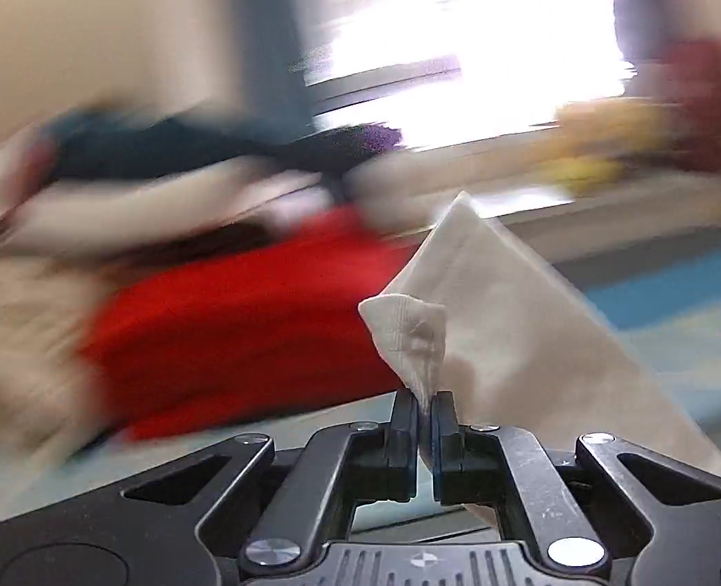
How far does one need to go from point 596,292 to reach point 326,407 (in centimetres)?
54.8

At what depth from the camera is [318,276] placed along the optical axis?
0.735 meters

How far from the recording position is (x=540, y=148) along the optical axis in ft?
4.228

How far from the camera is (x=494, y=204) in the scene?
1270mm

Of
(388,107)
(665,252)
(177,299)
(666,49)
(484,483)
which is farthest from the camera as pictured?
(388,107)

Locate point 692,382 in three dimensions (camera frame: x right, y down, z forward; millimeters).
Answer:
(405, 114, 534)

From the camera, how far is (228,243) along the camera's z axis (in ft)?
2.708

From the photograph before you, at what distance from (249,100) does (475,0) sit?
97.6 centimetres

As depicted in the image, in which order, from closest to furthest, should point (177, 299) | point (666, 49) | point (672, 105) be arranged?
point (177, 299)
point (672, 105)
point (666, 49)

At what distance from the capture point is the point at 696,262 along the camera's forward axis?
884mm

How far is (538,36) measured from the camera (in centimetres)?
178.9

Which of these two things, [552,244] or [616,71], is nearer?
[552,244]

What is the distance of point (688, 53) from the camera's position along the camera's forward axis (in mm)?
1094

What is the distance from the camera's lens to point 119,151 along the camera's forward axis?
918 mm

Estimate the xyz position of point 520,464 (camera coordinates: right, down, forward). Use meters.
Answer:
(0.026, 0.029, 0.081)

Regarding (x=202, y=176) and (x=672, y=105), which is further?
(x=672, y=105)

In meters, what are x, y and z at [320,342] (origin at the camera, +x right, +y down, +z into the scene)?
(-0.057, 0.069, 0.724)

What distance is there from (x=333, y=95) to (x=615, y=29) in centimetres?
112.1

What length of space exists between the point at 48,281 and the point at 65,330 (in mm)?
103

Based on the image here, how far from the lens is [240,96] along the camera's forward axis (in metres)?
1.672

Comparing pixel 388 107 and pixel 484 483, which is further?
pixel 388 107

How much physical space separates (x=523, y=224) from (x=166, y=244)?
0.781m

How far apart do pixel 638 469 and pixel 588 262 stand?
111.9 cm
